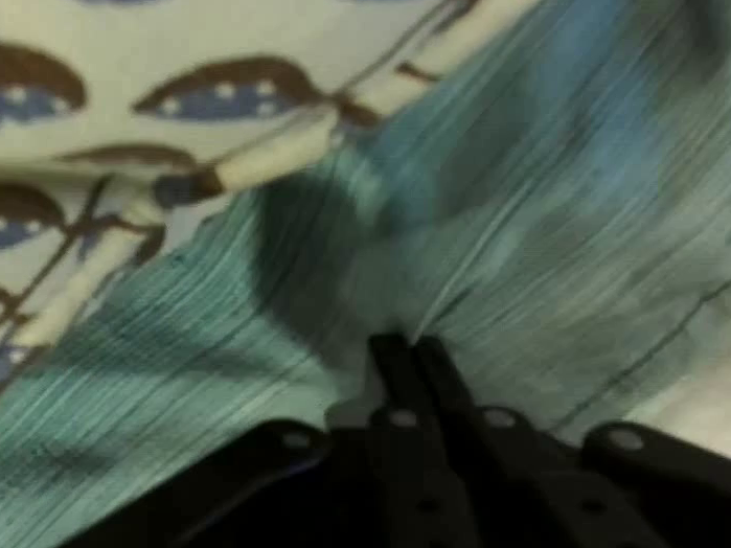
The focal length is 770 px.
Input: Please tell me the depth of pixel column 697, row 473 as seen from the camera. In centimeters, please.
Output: 11.7 cm
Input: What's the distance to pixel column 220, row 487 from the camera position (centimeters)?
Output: 10.5 cm
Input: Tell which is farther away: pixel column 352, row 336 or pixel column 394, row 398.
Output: Pixel column 352, row 336
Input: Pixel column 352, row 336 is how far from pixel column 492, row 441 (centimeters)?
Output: 4.6 cm
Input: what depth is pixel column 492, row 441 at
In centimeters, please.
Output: 12.3 cm
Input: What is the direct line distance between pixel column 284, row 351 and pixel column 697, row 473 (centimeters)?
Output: 7.8 cm
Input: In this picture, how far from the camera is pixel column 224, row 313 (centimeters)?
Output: 15.7 cm
